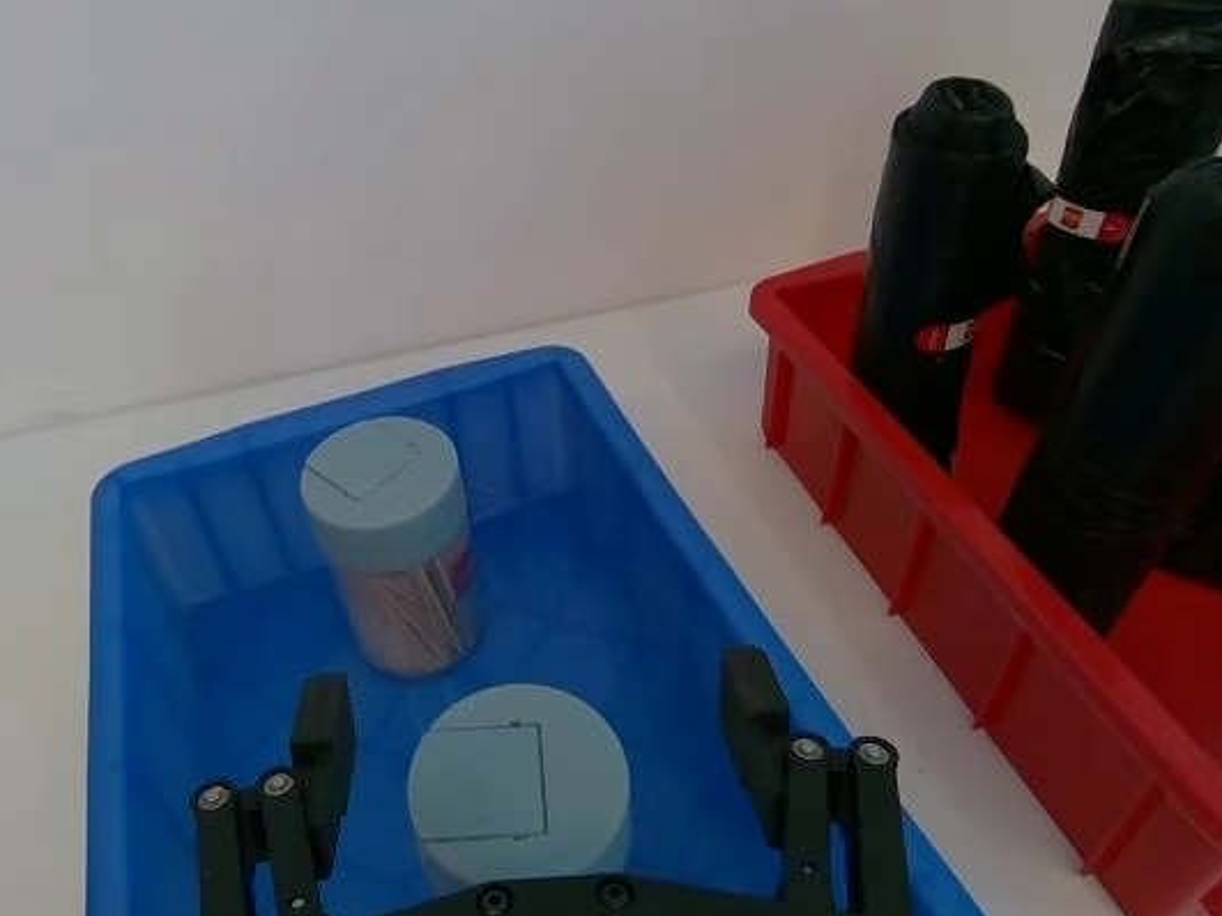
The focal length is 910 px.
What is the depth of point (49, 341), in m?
0.425
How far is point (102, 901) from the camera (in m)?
0.191
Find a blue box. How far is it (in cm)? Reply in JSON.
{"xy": [615, 606], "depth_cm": 32.4}
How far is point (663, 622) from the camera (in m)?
0.288
